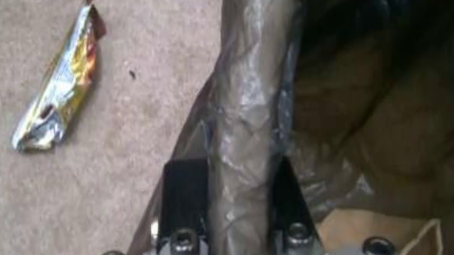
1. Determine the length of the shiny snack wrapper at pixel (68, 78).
~7.3 inches
